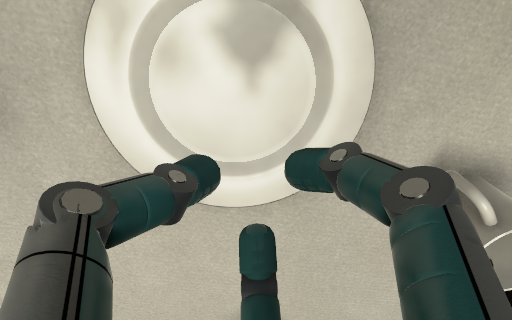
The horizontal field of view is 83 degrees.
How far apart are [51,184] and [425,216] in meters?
0.37

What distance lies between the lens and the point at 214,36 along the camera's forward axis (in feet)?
0.84

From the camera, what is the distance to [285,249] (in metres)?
0.39

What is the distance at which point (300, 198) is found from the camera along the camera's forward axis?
1.147 ft

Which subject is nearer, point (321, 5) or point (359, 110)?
point (321, 5)

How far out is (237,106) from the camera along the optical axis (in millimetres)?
287

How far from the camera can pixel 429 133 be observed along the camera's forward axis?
0.32 metres

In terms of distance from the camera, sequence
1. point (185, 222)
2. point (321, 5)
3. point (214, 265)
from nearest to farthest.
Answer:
point (321, 5), point (185, 222), point (214, 265)

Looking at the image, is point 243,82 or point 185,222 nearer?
point 243,82

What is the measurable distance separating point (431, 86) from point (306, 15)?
0.15 m

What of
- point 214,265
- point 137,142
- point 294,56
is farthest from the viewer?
point 214,265

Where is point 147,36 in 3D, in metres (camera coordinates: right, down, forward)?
(-0.092, -0.105, 0.249)

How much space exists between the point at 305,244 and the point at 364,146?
152mm

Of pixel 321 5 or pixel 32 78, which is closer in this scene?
pixel 321 5

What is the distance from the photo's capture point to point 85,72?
0.25 meters

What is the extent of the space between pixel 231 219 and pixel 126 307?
0.23 metres

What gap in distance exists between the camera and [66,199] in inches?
2.79

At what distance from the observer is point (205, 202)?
325 mm

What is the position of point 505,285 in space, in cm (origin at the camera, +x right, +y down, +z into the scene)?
(25.6, 12.9, 29.9)

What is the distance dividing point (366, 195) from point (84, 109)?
29.1 cm

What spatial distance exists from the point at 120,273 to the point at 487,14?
19.81 inches

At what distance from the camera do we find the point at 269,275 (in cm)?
13.4

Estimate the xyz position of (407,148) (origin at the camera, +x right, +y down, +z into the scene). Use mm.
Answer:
(167, -13, 323)
